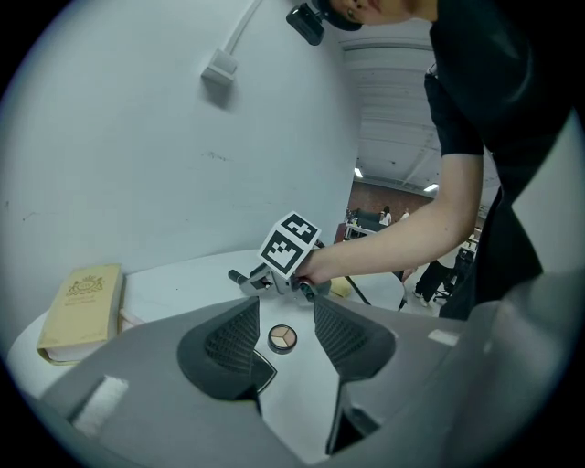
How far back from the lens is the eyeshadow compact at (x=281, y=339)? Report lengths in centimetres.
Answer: 19.3
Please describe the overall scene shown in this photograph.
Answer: A person in dark clothing leans over a white table beside a pale wall, holding a device fitted with a block bearing black-and-white square markers. Several small items rest on the table, and the jaws of a gripper occupy the foreground. A larger room with ceiling lights and other people is visible in the background.
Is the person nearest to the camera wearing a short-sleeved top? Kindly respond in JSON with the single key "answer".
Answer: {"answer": "yes"}
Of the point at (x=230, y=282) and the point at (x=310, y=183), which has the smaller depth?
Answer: point at (x=230, y=282)
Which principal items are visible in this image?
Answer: The principal visible items are a yellowish book, a round palette with three sections, a hand-held device with a marker block, a white table, and the gripper jaws.
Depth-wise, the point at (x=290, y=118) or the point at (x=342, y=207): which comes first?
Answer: point at (x=290, y=118)
